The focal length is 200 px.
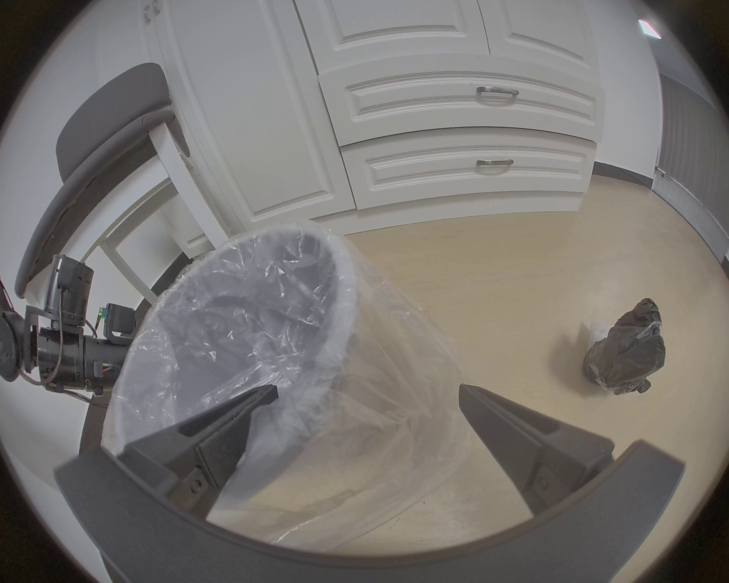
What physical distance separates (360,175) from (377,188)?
0.058m

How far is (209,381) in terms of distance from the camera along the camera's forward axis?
0.534 ft

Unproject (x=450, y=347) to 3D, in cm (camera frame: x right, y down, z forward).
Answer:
(13.9, 8.9, 29.8)

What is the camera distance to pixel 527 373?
23.3cm

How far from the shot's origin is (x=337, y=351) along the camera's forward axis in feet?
0.250

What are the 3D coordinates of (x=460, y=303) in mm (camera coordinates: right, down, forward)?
(182, 21, 354)

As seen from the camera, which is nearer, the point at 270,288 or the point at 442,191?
the point at 270,288

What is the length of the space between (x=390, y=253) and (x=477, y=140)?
1.238 feet

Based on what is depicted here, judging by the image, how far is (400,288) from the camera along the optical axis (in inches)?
16.27

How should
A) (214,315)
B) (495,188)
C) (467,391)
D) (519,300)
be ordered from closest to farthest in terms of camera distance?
(467,391) → (214,315) → (519,300) → (495,188)

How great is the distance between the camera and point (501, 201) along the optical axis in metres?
0.496

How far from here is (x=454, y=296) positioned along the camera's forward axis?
14.46 inches

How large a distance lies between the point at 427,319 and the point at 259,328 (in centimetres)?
26.8

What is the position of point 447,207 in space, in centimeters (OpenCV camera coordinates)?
(24.7, -25.2, 53.7)

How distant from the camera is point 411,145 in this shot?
0.411m

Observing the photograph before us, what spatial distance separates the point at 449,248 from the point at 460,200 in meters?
0.176

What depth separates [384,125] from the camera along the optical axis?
0.373 meters

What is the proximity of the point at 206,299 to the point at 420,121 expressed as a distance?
0.535m

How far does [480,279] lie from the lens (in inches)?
14.88

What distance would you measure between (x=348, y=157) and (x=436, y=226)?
0.312 meters

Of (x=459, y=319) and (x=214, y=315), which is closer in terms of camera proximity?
(x=214, y=315)

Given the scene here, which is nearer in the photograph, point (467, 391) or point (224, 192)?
point (467, 391)

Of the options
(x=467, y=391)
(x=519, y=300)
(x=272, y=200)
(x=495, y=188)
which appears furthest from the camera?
(x=272, y=200)
